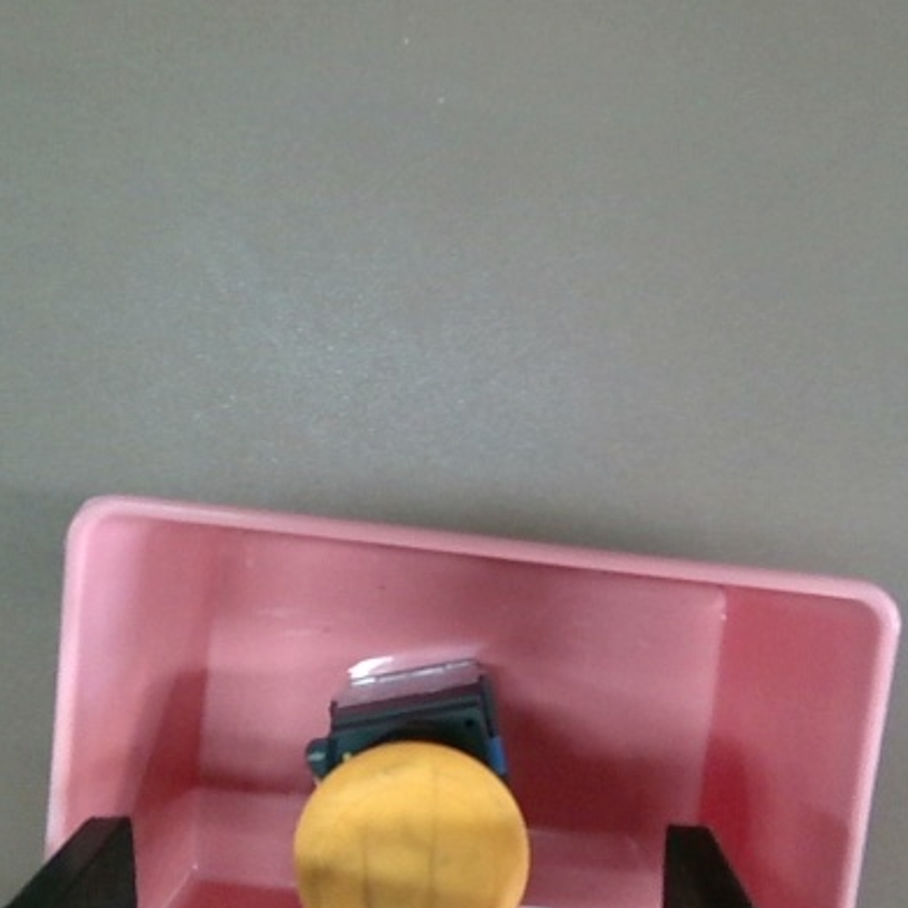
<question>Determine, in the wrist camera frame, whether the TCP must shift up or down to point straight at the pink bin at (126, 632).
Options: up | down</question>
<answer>up</answer>
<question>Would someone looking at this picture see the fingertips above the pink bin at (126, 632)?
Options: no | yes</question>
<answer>no</answer>
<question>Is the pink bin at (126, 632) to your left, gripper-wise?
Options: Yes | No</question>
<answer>Yes</answer>
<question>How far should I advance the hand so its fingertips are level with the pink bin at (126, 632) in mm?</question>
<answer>12 mm</answer>
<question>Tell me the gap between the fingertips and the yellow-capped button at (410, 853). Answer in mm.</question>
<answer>19 mm</answer>
